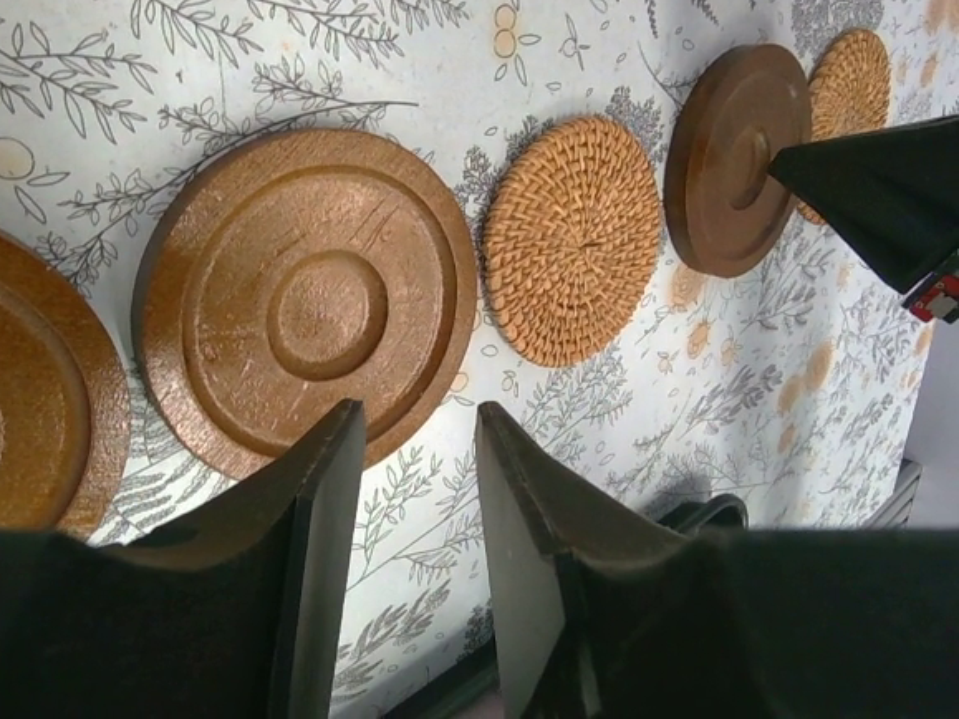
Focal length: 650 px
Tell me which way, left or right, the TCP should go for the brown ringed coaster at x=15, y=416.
left
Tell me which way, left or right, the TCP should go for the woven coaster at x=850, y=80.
right
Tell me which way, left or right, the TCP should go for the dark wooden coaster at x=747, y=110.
right
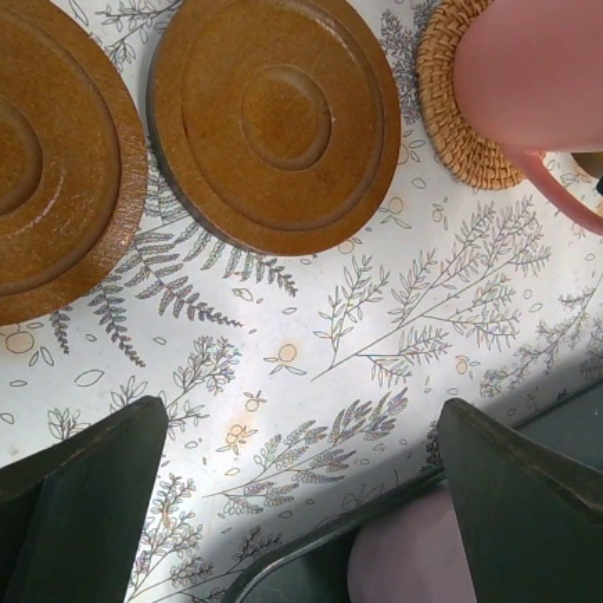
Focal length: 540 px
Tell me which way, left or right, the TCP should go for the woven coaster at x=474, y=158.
right
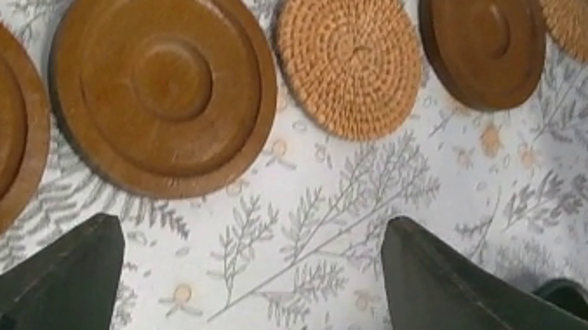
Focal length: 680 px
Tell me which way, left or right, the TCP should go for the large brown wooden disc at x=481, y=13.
right
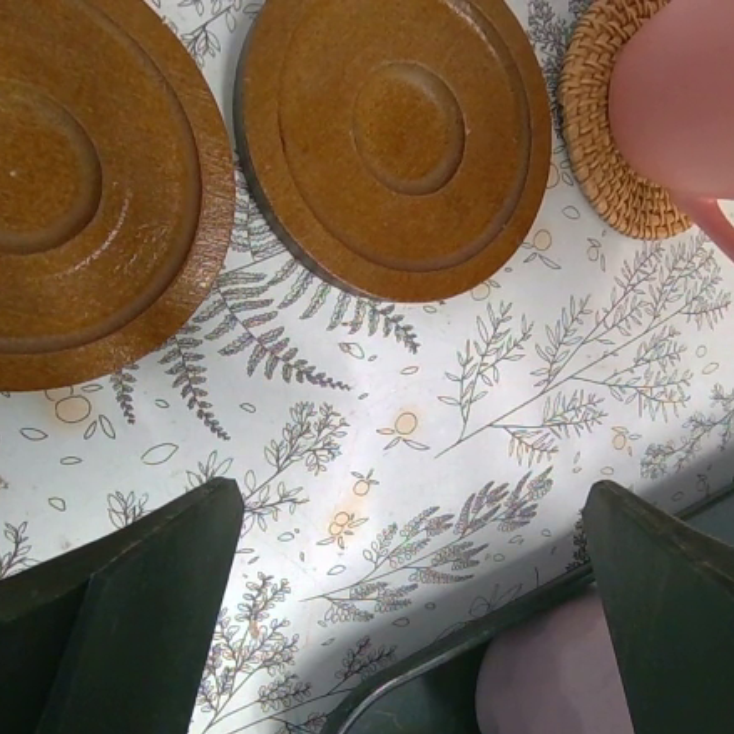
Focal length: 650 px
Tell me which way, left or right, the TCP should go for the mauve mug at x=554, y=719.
right
